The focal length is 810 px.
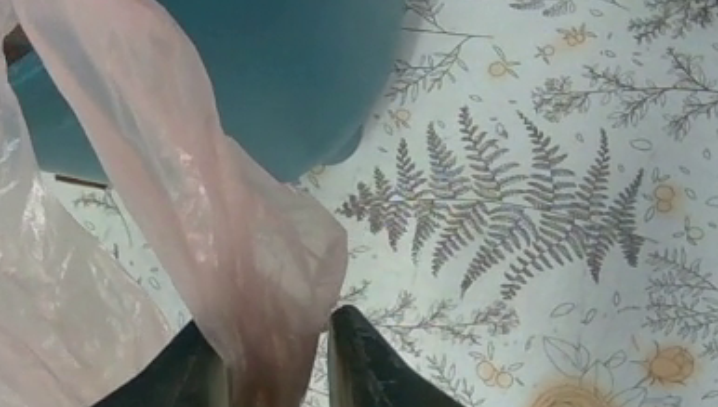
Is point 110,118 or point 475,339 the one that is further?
point 475,339

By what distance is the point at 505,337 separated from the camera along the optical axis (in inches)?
16.60

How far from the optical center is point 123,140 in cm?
12.2

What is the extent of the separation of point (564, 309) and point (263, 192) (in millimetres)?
317

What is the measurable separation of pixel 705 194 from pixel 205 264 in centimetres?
34.9

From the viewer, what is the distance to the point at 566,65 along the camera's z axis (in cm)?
43.6

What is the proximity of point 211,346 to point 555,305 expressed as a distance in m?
0.32

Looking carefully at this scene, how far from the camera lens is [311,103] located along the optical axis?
34.4 centimetres

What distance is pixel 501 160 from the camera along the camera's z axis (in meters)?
0.44

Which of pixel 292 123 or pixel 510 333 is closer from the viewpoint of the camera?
pixel 292 123

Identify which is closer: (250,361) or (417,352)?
(250,361)

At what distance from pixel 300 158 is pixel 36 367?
9.61 inches

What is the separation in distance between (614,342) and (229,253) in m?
0.33

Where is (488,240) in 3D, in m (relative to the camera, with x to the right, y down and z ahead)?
(0.067, 0.020, 0.431)

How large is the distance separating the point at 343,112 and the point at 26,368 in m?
0.24

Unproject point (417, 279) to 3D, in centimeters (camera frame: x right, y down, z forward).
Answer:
(3.0, 4.1, 43.7)

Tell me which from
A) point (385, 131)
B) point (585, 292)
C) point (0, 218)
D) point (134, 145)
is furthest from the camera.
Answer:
point (385, 131)

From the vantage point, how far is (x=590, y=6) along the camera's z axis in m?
0.44

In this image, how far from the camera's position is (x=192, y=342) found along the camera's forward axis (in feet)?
0.38

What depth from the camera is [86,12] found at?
12.5cm

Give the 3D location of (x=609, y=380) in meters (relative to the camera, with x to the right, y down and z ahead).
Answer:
(0.122, 0.087, 0.407)

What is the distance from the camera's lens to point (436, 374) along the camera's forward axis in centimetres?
42.7

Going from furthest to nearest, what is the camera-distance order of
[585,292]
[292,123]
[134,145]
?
[585,292]
[292,123]
[134,145]
